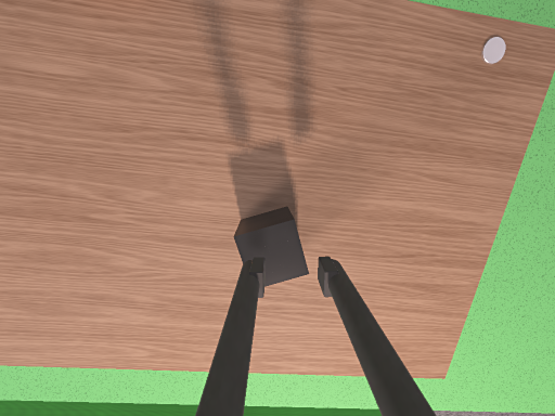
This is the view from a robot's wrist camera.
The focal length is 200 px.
Give me the range from the camera to the cube @ (272, 244).
Options: 0.327 meters | 0.074 meters | 0.035 meters | 0.155 meters
Answer: 0.155 meters
From the viewpoint of this shot, is the coin @ (493, 50) under 0.3 meters away?
Options: Yes | No
Answer: Yes
the surface at (67, 224) vs the surface at (158, 393), which is further away
Options: the surface at (158, 393) | the surface at (67, 224)
Answer: the surface at (158, 393)
Say how much deeper the surface at (487, 218) sits than the surface at (276, 247).
Options: 0.008 meters | 0.016 meters | 0.030 meters | 0.058 meters
Answer: 0.058 meters
Tell me how far into the scene the surface at (239, 4) sits, measured from the camera.
Options: 0.160 meters | 0.352 meters
Answer: 0.160 meters
